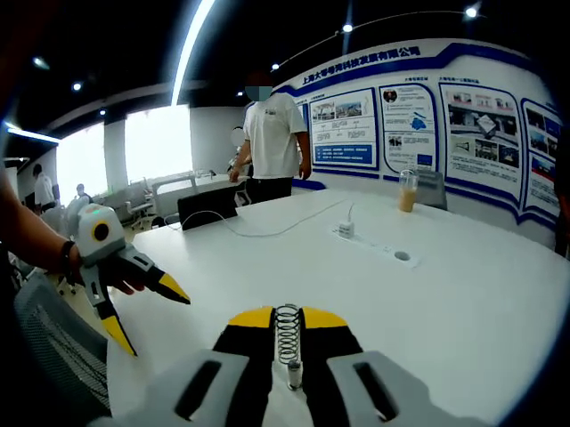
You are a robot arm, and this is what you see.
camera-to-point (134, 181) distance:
3.14 m
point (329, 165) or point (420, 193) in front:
Point (420, 193)
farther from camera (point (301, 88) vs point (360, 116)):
Point (301, 88)
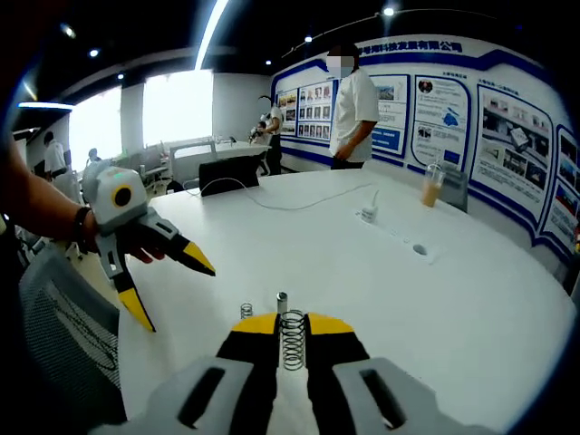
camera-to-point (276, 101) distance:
4.03 m
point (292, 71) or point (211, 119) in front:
Point (292, 71)
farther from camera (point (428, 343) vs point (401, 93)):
Point (401, 93)
